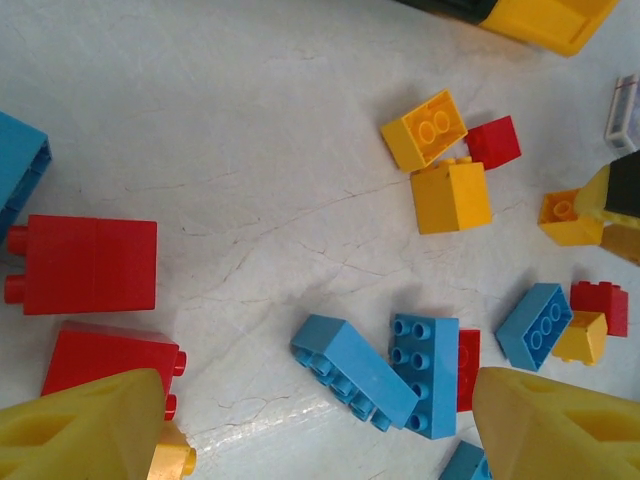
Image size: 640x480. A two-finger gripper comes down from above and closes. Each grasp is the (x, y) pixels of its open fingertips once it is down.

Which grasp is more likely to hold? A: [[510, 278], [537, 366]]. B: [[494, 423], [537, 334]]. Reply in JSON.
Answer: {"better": "A", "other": "finger_hits_object"}

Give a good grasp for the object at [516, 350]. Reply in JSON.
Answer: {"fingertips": [[499, 360], [541, 281]]}

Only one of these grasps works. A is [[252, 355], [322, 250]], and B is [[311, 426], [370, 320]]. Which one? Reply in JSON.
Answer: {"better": "B", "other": "misses"}

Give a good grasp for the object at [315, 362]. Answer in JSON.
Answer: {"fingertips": [[316, 410], [367, 336]]}

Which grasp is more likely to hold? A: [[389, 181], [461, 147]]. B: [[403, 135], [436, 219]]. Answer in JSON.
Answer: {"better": "A", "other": "too_narrow"}

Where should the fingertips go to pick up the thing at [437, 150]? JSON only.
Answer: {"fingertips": [[398, 191], [458, 153]]}

